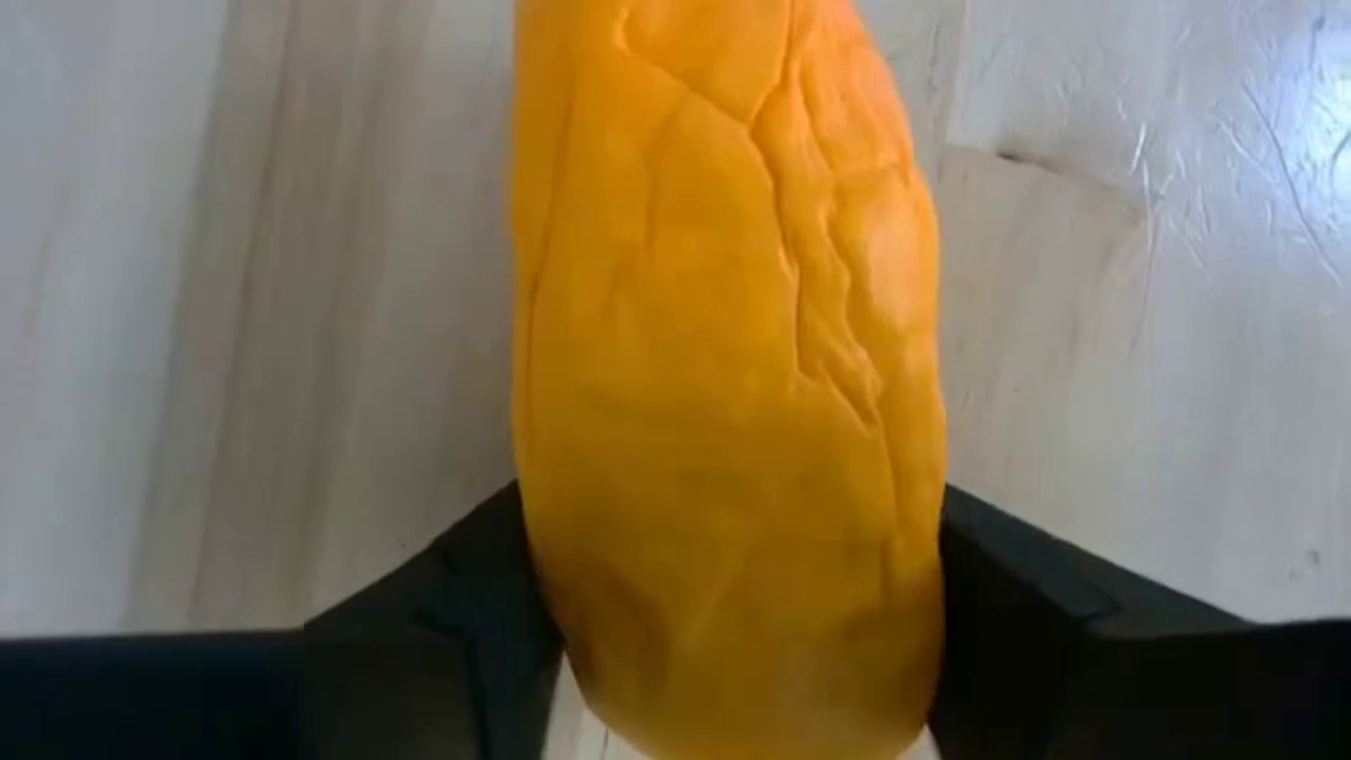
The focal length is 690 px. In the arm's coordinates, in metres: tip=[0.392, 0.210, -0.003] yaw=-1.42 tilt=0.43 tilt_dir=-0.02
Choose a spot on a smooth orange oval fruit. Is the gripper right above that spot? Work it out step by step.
Smooth orange oval fruit: pixel (729, 421)
Where the gripper would land: (738, 491)
Error right in the image ~ -0.008 m
Error up in the image ~ 0.011 m
Image right, in the arm's axes = (cos(yaw), sin(yaw)) = (cos(-1.42), sin(-1.42)) = (0.150, -0.989)
Image up, in the arm's axes = (-sin(yaw), cos(yaw)) = (0.989, 0.150)
Move = error right * image right + error up * image up = -0.008 * (0.150, -0.989) + 0.011 * (0.989, 0.150) = (0.010, 0.010) m
Goal = tip + move = (0.392, 0.210) + (0.010, 0.010) = (0.402, 0.220) m
Length of the move = sqrt(0.010**2 + 0.010**2) = 0.014 m
Lined up (within 0.02 m)? 0.014 < 0.02, so yes
